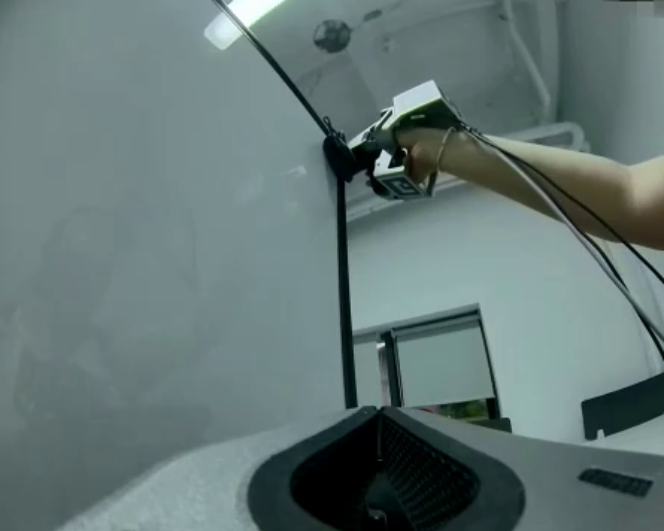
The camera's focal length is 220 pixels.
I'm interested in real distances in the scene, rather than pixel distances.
**Measure the straight-line distance from point (200, 243) to point (534, 284). No need to be exact.**
approx. 181 centimeters

**Point (236, 430) is how far from the camera? No need to be exact.**
approx. 11 centimeters

**What's the z-distance of point (534, 284) from the camera? No need to be exact.**
approx. 118 centimeters

**What distance separates point (332, 194) from the camera? No need to be exact.**
approx. 34 centimeters

